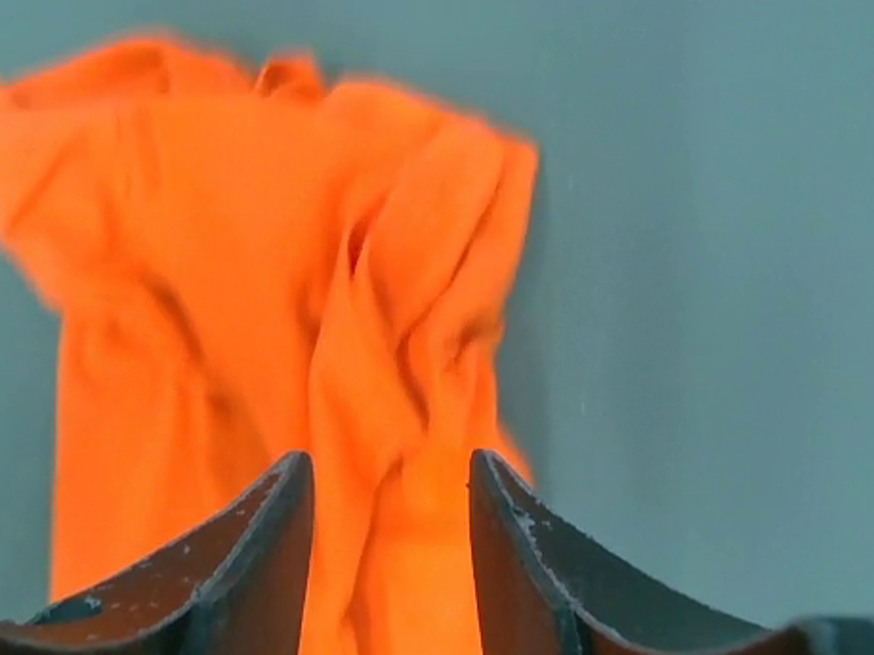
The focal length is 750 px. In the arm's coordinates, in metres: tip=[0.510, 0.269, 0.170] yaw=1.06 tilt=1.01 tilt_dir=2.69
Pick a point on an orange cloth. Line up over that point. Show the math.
Orange cloth: pixel (270, 253)
Going straight down, the gripper lands at: (423, 463)
Gap right in the picture ~ -0.056 m
Gap up in the picture ~ 0.075 m
Picture right, in the arm's axes = (cos(yaw), sin(yaw)) = (cos(1.06), sin(1.06)) = (0.489, 0.872)
Picture up, in the arm's axes = (-sin(yaw), cos(yaw)) = (-0.872, 0.489)
Move = gap right * picture right + gap up * picture up = -0.056 * (0.489, 0.872) + 0.075 * (-0.872, 0.489) = (-0.093, -0.012) m
Goal = tip + move = (0.510, 0.269) + (-0.093, -0.012) = (0.417, 0.257) m
Distance to move = sqrt((-0.093)**2 + (-0.012)**2) = 0.094 m
Lined up before the move (within 0.02 m)? 0.094 >= 0.02, so no
